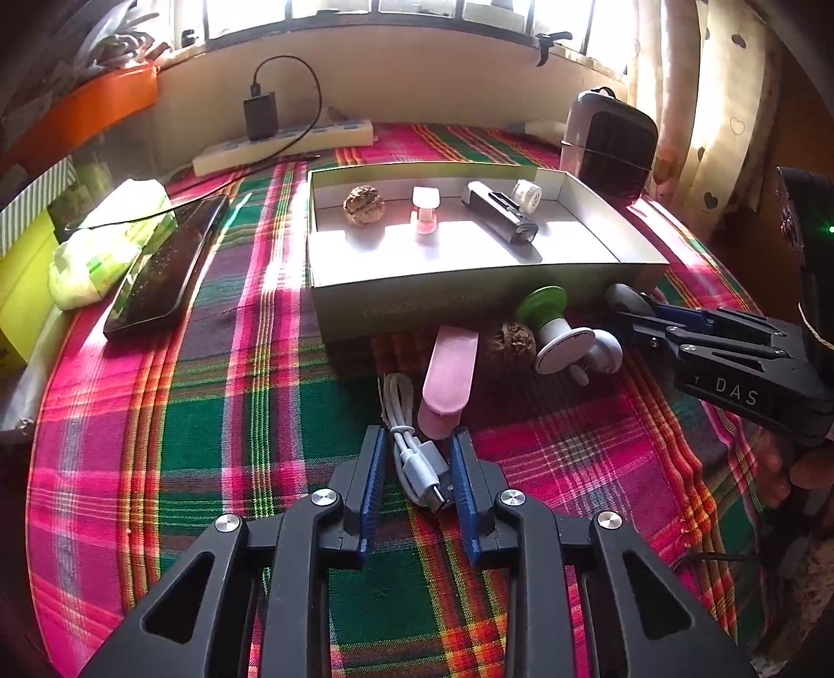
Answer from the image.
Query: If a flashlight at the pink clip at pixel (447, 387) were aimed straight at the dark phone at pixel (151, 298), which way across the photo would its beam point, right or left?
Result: Left
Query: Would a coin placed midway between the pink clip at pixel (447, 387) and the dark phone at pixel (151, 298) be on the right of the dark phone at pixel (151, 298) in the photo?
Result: Yes
